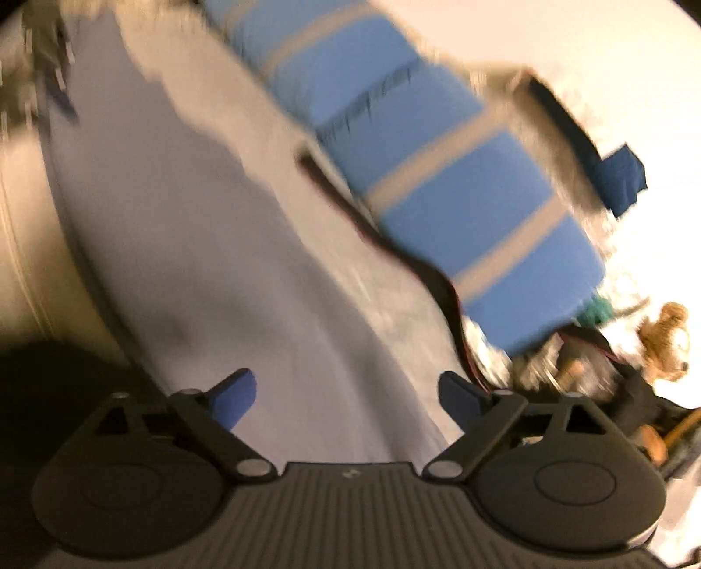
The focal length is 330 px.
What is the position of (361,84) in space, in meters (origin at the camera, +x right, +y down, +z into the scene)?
(0.027, -0.434, 0.566)

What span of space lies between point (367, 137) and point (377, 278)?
0.290 metres

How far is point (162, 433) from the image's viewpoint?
2.94 inches

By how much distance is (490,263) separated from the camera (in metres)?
0.545

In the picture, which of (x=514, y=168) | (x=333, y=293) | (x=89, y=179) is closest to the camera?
(x=89, y=179)

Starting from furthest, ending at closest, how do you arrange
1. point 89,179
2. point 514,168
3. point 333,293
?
point 514,168 → point 333,293 → point 89,179

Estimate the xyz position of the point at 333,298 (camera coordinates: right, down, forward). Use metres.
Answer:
(-0.014, 0.002, 0.313)

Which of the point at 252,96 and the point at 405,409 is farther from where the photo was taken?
the point at 252,96

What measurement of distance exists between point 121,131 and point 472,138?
55.7 cm

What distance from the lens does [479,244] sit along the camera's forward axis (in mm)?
545

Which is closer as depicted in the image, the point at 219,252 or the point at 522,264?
the point at 219,252

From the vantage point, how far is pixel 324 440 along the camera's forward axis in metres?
0.241

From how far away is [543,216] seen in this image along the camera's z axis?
0.518m

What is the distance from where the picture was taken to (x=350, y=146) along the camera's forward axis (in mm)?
581

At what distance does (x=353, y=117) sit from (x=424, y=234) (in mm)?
276

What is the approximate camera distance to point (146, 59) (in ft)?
1.141

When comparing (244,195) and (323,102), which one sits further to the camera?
(323,102)

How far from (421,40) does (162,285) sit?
805 mm

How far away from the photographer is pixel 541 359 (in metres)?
0.511

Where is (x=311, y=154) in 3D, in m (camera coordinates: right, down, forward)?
(-0.065, -0.256, 0.549)

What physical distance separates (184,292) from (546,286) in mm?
579

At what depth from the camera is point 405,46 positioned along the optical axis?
21.69 inches

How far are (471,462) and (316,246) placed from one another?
0.392m
